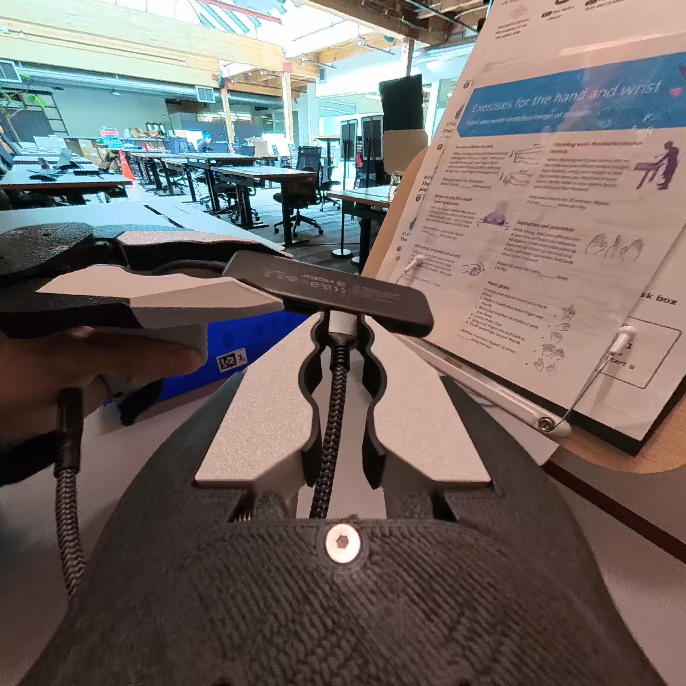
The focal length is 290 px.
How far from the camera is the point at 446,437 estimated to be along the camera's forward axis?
0.073 metres

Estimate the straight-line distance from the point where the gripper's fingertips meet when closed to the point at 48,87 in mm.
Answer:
7892

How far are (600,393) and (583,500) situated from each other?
14.0cm

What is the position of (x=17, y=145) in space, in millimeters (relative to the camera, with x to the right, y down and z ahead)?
(-4450, -2702, 3933)

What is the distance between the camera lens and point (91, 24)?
4.333 m

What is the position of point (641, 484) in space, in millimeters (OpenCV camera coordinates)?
(312, 147, 300)

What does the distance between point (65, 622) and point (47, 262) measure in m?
0.156

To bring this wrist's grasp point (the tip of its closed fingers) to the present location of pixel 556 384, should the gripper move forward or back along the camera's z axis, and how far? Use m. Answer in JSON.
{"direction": "forward", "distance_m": 0.084}

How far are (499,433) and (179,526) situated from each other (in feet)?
0.247

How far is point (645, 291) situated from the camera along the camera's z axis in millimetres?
212

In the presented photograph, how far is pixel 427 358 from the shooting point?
0.988 ft

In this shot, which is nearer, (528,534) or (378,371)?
(528,534)

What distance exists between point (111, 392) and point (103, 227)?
0.354 ft

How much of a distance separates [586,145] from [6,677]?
566mm

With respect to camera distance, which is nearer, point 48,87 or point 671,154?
point 671,154

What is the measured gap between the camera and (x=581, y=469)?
313 mm

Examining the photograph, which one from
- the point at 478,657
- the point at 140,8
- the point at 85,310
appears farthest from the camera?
the point at 140,8

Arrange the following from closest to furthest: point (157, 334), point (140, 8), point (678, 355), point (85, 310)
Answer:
point (85, 310) → point (157, 334) → point (678, 355) → point (140, 8)

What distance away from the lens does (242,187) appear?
3.774 meters

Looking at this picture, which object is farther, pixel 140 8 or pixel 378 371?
pixel 140 8

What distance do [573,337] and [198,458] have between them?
11.05 inches

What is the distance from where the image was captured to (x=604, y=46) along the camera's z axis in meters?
0.243

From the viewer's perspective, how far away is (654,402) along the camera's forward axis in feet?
0.666

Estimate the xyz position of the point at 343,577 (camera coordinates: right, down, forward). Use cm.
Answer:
(0.0, 3.7, 4.6)

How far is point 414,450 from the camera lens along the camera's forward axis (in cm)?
7.0

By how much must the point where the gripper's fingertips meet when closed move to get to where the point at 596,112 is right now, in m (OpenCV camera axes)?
(0.211, -0.178, 0.087)

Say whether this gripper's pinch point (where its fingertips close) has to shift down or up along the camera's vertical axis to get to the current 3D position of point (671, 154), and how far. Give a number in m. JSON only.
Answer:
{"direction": "up", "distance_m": 0.122}
